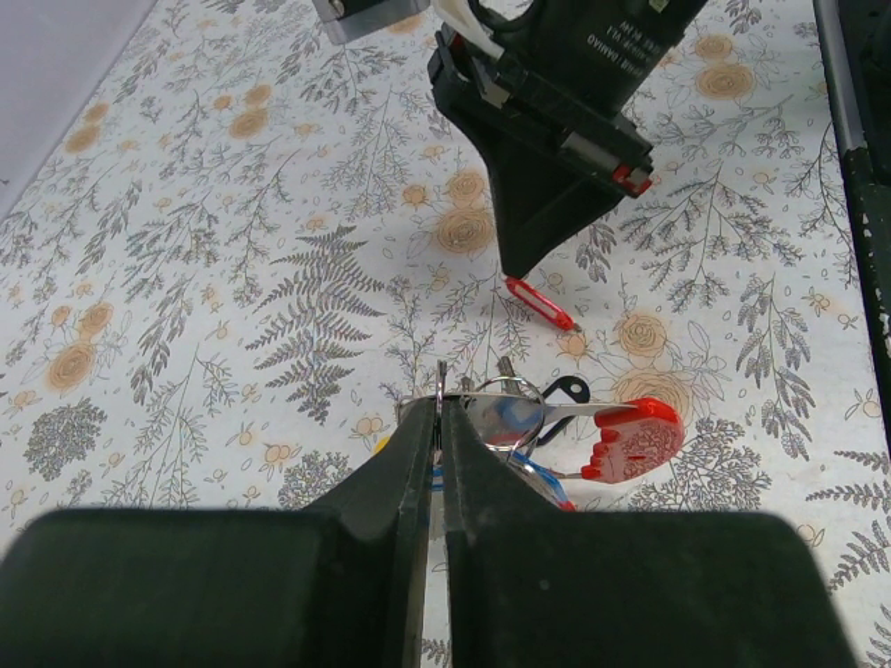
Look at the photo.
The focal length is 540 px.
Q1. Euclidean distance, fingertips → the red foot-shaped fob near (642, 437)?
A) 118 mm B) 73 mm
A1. B)

